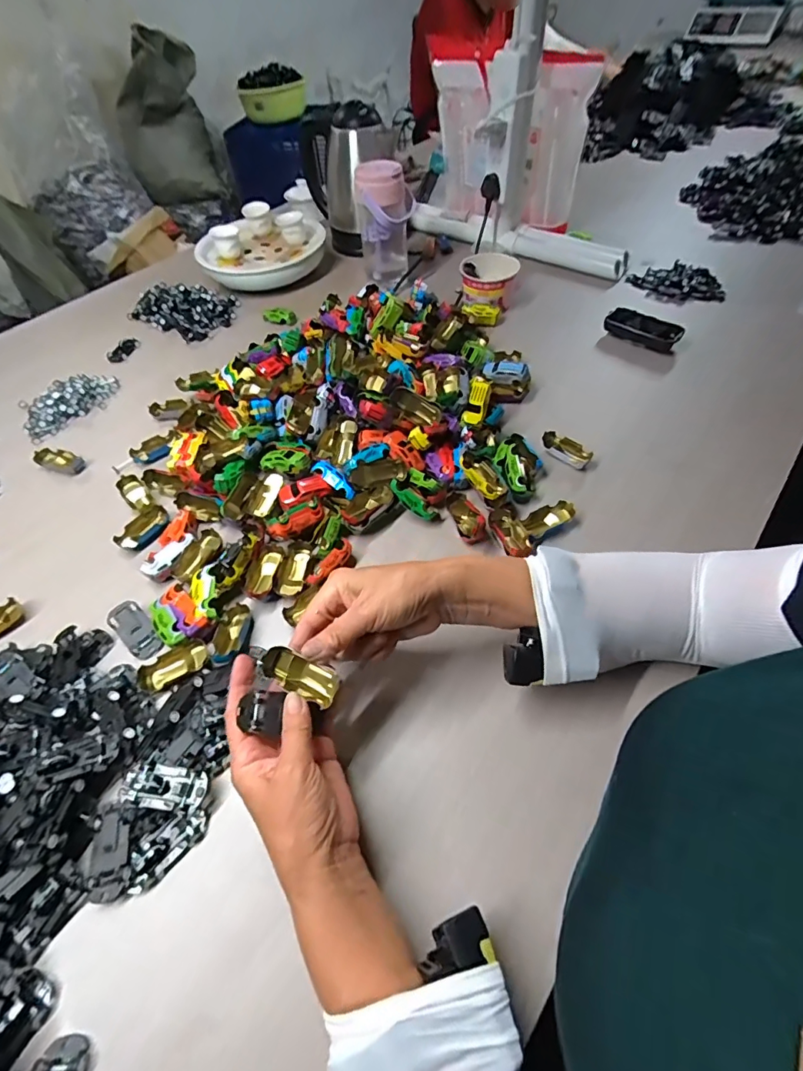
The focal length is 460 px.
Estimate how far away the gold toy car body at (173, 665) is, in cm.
44.2
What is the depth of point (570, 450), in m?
0.565
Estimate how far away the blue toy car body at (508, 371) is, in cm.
63.9
